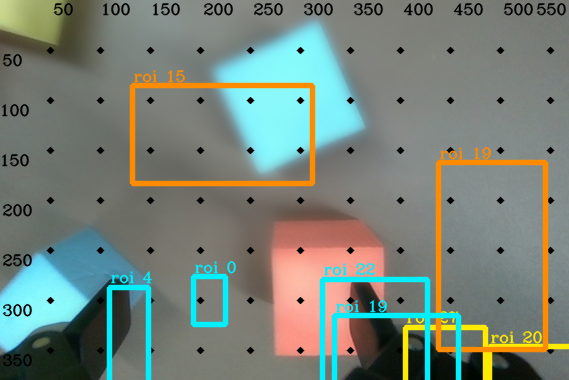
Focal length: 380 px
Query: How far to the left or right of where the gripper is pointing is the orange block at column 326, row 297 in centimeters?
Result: right 4.5 cm
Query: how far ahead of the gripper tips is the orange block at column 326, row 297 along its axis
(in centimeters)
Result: 3.7 cm
